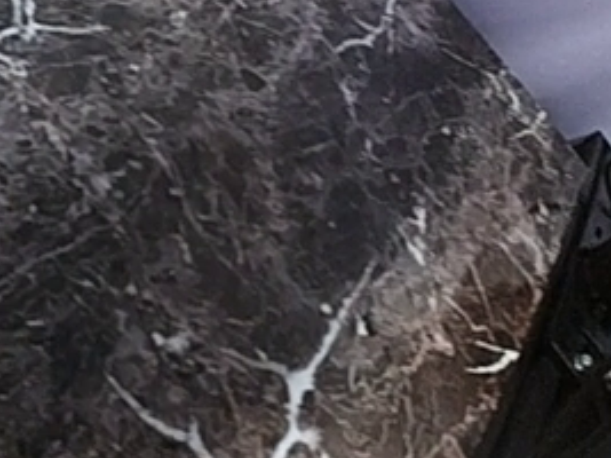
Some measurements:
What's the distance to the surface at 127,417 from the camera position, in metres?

approx. 0.308 m

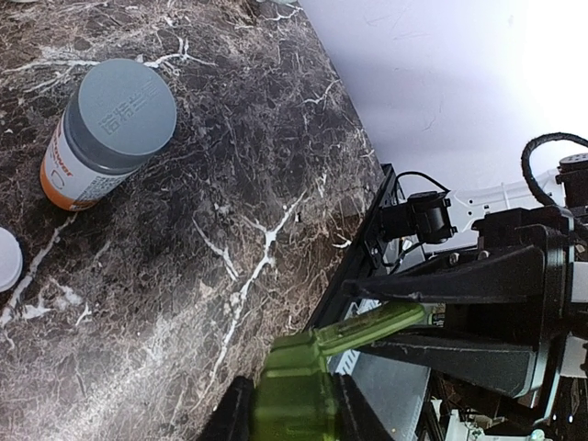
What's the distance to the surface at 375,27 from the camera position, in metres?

approx. 0.577 m

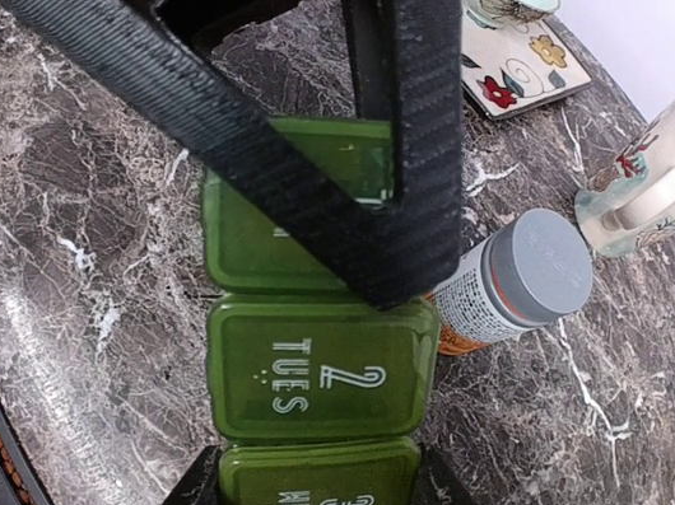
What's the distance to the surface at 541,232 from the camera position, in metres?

approx. 0.185 m

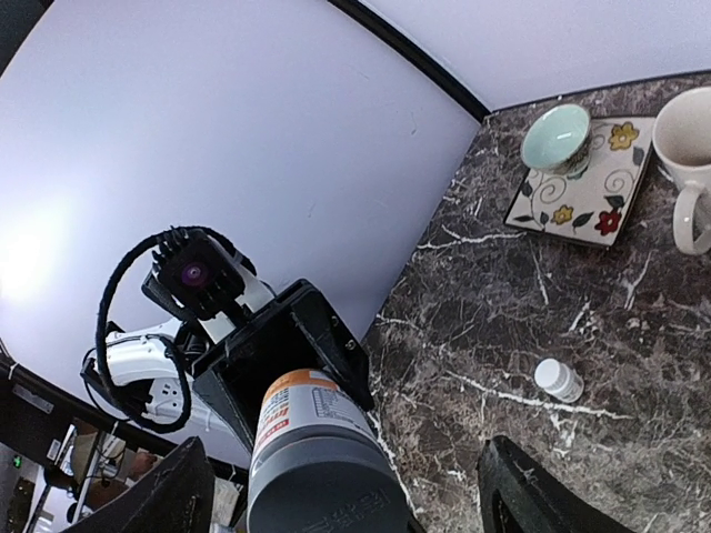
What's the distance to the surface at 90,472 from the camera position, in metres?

approx. 0.689 m

